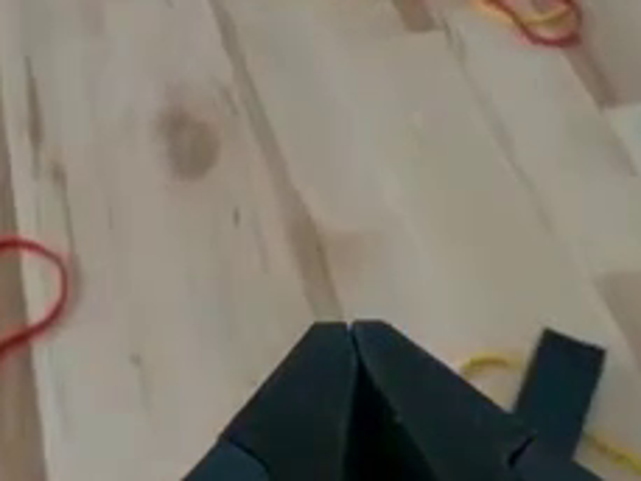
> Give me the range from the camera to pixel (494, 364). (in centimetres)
28.5 centimetres.
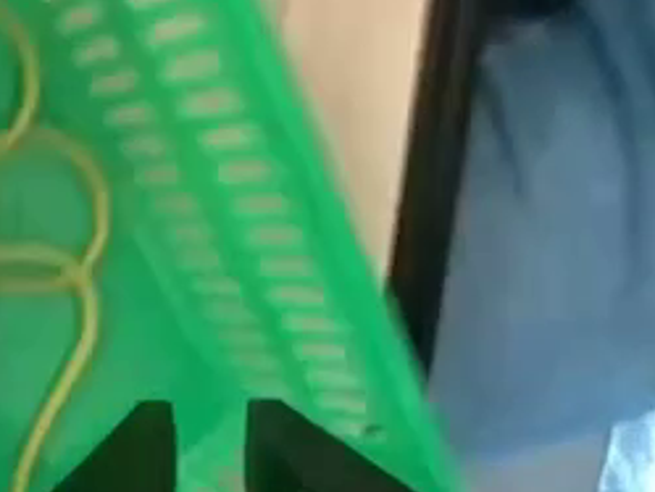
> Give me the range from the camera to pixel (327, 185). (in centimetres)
14.7 centimetres.
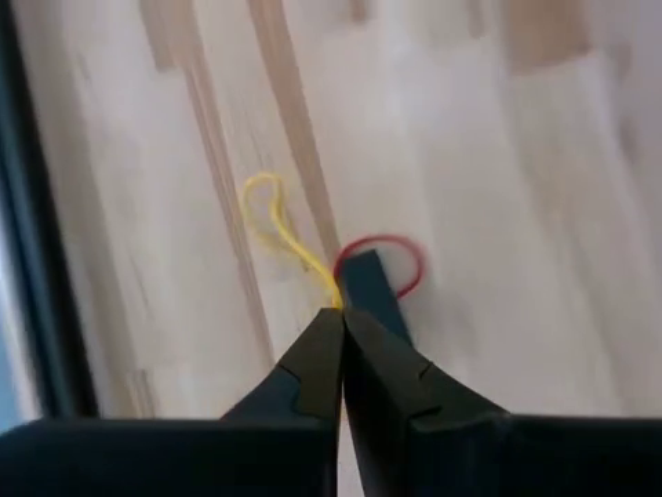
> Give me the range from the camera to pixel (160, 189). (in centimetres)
22.8 centimetres.
